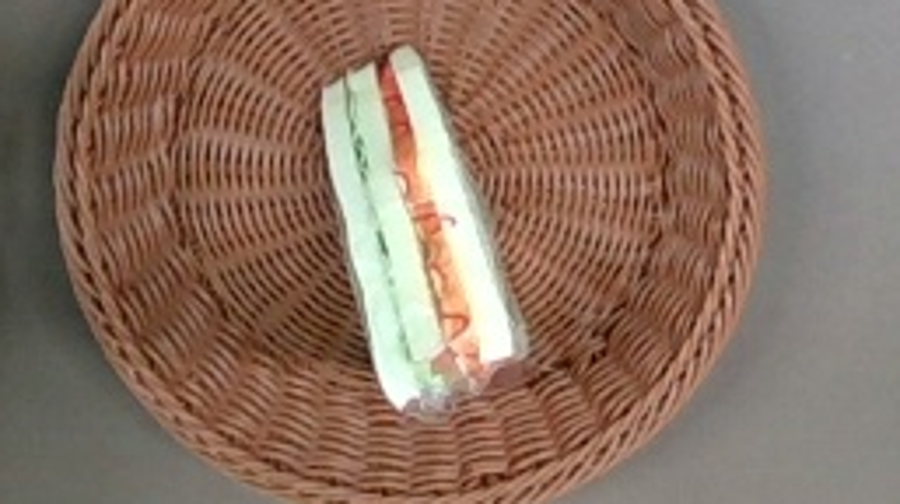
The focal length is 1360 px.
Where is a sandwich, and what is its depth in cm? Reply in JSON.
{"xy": [414, 243], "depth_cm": 51.8}
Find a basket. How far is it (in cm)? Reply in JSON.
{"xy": [204, 341], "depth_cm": 59.0}
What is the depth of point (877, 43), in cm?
60.6
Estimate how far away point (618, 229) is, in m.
0.600
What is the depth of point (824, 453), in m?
0.636
